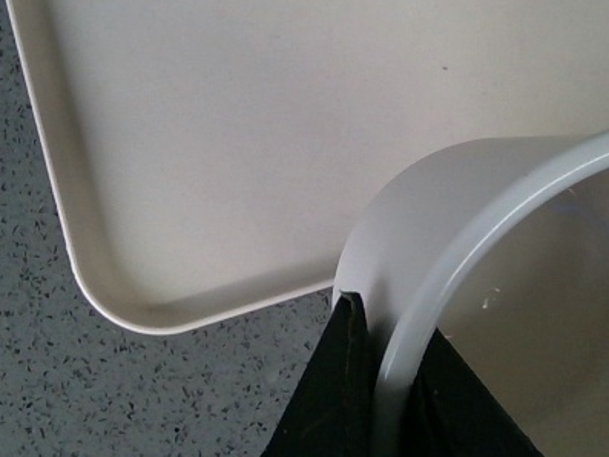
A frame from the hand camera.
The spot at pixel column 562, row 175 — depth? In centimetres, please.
Roughly 7.2 cm.
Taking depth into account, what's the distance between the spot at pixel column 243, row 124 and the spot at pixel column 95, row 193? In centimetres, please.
~6.3 cm
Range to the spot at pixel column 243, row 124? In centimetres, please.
Approximately 24.4 cm.
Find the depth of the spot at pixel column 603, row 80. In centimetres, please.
Looks like 26.1 cm.
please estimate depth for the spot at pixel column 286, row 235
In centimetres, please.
Depth: 24.2 cm.
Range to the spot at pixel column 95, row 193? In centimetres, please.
The spot at pixel column 95, row 193 sits about 23.6 cm away.
